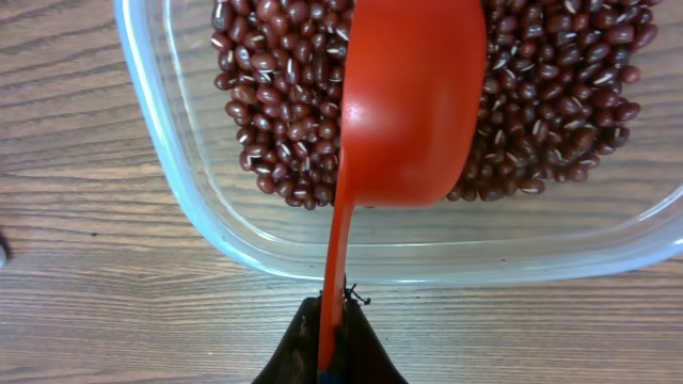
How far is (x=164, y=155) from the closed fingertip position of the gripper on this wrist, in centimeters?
6.6

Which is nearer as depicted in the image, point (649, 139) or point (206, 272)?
point (649, 139)

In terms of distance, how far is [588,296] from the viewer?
18.6 cm

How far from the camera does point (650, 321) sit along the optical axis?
188 millimetres

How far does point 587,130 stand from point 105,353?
1.066 feet

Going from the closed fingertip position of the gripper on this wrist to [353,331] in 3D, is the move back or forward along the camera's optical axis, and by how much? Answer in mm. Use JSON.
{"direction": "back", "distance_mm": 22}

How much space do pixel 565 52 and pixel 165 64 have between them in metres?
0.16

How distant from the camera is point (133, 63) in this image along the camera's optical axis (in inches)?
3.44

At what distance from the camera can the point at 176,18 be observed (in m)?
0.15

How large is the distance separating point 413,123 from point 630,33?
77mm

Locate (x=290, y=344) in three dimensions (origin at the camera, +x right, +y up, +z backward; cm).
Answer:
(-0.9, -3.0, -6.7)

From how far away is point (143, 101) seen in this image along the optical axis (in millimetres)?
92

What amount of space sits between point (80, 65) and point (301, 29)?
12.4 centimetres

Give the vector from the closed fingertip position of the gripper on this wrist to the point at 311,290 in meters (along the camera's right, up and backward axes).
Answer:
(-0.016, -0.025, -0.112)

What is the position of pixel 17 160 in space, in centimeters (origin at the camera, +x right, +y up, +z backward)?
(-18.0, 1.7, -19.3)

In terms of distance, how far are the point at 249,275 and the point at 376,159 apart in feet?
0.48

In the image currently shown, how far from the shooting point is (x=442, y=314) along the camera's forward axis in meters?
0.20

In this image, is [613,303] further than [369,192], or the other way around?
[613,303]

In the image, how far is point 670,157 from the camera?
0.500 ft

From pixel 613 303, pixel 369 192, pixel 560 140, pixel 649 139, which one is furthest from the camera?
pixel 613 303

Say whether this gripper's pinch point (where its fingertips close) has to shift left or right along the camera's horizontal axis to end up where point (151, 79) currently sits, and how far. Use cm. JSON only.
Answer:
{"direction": "left", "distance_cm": 4.9}

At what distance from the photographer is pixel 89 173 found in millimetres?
191

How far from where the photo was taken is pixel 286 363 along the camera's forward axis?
0.06 m

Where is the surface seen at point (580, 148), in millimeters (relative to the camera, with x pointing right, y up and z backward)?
(81, 14, -115)

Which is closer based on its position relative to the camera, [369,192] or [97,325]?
[369,192]

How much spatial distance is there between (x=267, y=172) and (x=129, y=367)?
0.23 metres

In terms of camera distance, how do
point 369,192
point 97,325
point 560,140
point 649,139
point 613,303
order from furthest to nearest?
point 97,325 > point 613,303 > point 649,139 > point 560,140 > point 369,192
